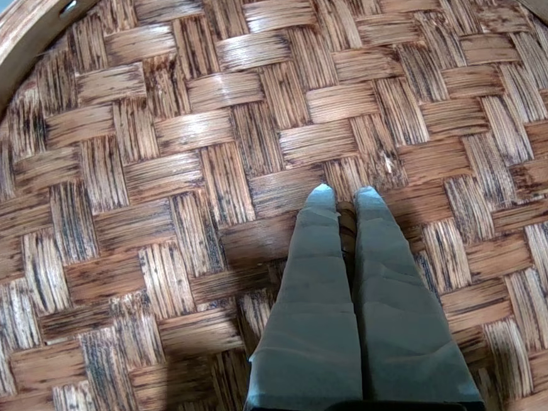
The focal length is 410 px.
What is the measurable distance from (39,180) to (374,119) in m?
0.115

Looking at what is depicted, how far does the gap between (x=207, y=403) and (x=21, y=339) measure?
0.207 feet

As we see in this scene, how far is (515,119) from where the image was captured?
0.142m

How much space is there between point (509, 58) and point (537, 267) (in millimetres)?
77

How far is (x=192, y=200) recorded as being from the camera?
0.138 m

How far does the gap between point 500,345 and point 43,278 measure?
0.153 metres

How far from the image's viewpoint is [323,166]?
0.139 meters

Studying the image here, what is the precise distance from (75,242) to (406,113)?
0.396 feet

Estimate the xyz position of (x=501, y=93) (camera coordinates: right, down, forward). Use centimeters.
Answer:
(8.4, -4.1, 14.4)

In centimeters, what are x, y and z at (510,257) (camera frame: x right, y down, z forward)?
(8.2, 1.8, 13.4)

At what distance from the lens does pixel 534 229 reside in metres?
0.136

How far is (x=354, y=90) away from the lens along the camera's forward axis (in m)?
0.144

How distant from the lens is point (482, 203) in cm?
13.7

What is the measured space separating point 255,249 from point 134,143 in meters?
0.054

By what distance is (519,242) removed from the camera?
0.135 metres

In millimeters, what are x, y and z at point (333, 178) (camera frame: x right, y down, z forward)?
(21, -9, 138)

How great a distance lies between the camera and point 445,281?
0.133 m

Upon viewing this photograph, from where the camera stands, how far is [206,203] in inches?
5.41
